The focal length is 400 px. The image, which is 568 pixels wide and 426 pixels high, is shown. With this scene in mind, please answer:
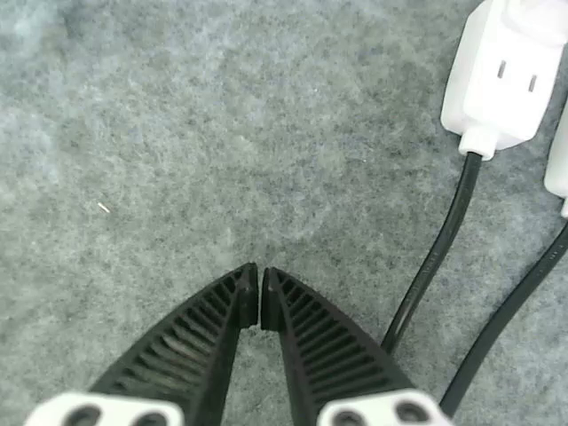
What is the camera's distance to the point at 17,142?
0.131 meters

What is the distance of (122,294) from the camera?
5.17 inches

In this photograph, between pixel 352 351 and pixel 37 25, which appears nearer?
pixel 352 351

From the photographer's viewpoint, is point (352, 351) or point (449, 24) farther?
point (449, 24)

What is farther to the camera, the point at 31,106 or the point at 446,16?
the point at 446,16

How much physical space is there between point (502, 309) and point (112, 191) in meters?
0.143

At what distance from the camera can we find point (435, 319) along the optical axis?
0.475ft

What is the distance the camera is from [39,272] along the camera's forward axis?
0.129 m

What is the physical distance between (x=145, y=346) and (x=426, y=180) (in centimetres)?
10.9

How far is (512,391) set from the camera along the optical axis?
14.6cm

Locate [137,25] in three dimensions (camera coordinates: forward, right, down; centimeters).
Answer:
(13.9, -4.9, -6.3)

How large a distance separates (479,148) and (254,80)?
82 mm

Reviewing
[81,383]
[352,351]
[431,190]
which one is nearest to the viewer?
[352,351]

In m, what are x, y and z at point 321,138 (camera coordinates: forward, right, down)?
(0.144, 0.015, -0.025)

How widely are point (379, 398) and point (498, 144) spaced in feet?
0.347

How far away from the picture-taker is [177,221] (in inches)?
5.32

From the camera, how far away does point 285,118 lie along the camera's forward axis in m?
0.143

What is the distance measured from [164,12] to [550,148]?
0.495ft

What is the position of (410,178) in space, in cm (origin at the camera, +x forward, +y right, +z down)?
(14.7, 4.8, -1.1)

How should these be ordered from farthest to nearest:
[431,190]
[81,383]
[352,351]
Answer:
[431,190] → [81,383] → [352,351]

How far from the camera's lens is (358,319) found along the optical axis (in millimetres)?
142

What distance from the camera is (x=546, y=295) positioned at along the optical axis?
150mm

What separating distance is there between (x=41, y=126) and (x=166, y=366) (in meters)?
0.094
